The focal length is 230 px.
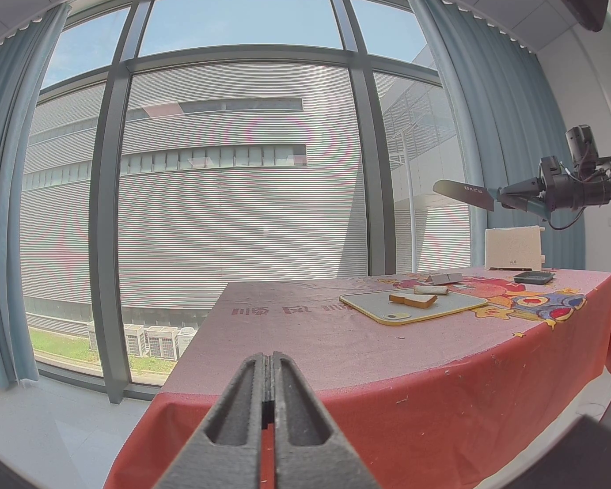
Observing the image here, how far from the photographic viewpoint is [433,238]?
55.17 inches

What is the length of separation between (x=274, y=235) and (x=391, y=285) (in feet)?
2.383

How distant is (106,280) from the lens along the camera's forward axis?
3.038 ft

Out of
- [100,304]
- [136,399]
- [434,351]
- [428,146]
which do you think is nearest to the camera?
[434,351]

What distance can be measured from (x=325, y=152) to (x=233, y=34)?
1042 mm

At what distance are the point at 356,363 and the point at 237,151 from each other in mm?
1218

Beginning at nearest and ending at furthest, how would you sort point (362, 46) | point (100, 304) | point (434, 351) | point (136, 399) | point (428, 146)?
point (434, 351)
point (100, 304)
point (136, 399)
point (362, 46)
point (428, 146)

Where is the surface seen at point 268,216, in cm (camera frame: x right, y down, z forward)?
(-19.7, -15.0, 121.6)

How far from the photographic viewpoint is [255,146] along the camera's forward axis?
119.5cm

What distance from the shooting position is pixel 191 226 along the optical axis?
3.715 ft

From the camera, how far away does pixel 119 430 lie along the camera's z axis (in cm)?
71.5

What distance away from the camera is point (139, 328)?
3.552ft

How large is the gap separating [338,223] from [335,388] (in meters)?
1.149

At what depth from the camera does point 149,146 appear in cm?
106.5

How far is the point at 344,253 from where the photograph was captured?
130.1 cm

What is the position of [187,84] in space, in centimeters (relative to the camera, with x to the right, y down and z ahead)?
(-68.7, -99.1, 109.8)

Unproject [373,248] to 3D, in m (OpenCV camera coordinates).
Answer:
(0.370, 0.024, 1.242)

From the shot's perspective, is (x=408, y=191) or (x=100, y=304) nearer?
(x=100, y=304)

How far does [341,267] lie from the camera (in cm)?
130.0

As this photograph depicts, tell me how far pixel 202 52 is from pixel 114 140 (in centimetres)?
76.2

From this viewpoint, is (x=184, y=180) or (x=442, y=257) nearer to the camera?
(x=184, y=180)

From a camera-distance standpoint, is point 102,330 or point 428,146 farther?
point 428,146

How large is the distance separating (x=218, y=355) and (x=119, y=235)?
1.262 meters
